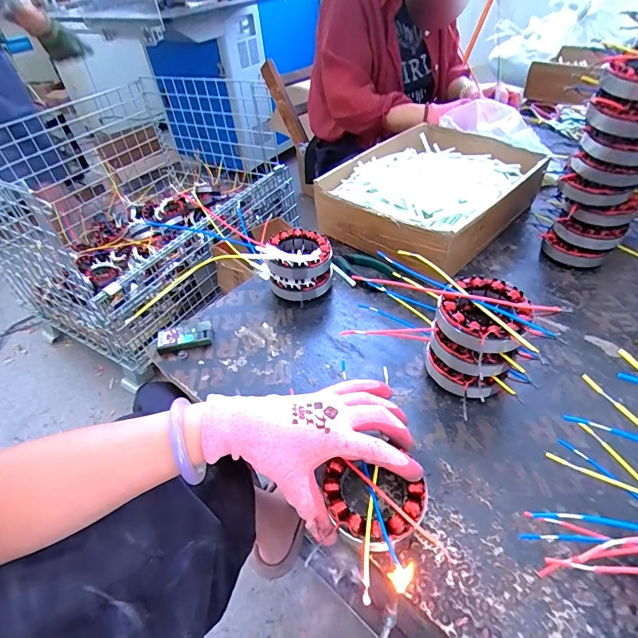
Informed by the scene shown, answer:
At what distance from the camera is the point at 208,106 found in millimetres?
1347

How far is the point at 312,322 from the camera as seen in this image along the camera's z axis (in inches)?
20.21

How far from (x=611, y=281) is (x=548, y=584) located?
42.0cm

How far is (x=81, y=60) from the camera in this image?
1.304m

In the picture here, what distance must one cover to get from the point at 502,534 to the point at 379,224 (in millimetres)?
381

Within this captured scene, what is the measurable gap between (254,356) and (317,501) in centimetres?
20.8

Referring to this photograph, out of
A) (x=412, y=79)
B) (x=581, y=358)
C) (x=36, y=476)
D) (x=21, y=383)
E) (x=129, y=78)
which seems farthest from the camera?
(x=129, y=78)

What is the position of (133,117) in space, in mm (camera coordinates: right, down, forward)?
(-735, -797, 1552)

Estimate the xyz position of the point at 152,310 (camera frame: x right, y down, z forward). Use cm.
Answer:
(-46.4, -2.5, 109.3)

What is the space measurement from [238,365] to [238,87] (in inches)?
45.08

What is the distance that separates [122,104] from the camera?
1403 mm

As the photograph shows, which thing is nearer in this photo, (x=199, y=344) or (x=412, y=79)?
(x=199, y=344)

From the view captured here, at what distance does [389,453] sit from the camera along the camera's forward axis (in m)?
0.313

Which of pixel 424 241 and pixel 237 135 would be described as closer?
pixel 424 241

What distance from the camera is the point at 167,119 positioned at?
1414 mm

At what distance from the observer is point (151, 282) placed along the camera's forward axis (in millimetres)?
1047

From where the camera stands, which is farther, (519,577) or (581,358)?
(581,358)

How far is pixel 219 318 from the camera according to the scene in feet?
1.729

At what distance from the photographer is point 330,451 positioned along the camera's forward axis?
1.018 ft

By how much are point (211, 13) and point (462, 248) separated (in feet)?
4.849

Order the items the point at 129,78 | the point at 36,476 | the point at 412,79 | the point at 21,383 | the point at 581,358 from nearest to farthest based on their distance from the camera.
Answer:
the point at 36,476 → the point at 581,358 → the point at 412,79 → the point at 21,383 → the point at 129,78

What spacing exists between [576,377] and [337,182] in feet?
1.384

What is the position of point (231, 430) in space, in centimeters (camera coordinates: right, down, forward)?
(-6.7, 8.5, 30.1)
